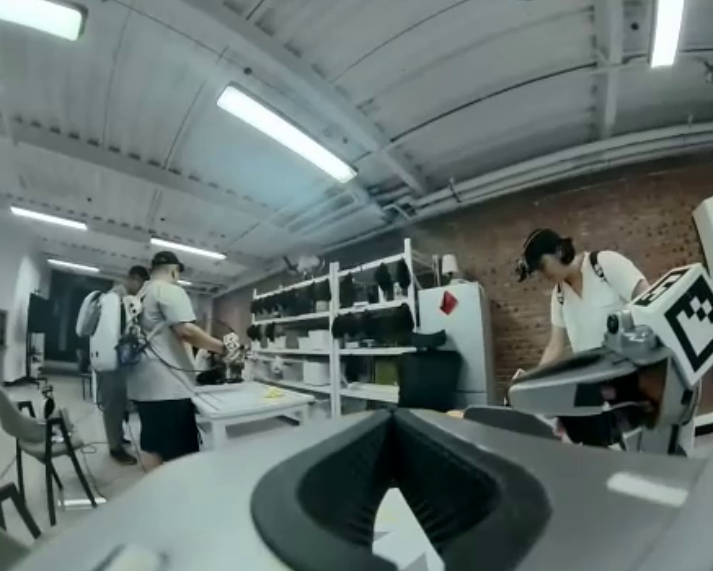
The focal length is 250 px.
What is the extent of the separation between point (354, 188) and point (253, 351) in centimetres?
302.7

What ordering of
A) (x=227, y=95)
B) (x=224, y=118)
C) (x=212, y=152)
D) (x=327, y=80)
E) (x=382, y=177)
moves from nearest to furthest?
(x=227, y=95) < (x=327, y=80) < (x=224, y=118) < (x=212, y=152) < (x=382, y=177)

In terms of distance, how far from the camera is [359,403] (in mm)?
2723

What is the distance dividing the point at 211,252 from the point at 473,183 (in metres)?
4.004

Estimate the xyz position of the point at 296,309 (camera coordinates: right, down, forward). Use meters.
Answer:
(-0.822, 0.319, 3.317)

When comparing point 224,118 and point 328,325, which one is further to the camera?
point 328,325

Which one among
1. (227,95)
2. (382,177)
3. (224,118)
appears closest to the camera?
(227,95)

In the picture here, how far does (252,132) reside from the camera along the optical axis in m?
2.032

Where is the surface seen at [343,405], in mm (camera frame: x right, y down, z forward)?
(-173, 1378, 2661)

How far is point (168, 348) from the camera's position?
1.198 meters

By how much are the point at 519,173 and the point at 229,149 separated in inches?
112.61

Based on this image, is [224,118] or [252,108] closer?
[252,108]

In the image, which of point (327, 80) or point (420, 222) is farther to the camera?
point (420, 222)

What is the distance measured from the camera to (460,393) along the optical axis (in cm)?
171.3

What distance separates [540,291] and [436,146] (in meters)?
1.779

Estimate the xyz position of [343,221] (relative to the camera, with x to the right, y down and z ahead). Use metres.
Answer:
(-0.174, -0.817, 3.069)

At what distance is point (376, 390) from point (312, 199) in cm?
245.6

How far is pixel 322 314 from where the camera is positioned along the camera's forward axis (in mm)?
2853

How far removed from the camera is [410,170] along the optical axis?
239.4cm

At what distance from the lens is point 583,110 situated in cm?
138.7

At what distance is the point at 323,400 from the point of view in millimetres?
2656

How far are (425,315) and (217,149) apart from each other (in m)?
2.596

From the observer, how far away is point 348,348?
8.575 feet
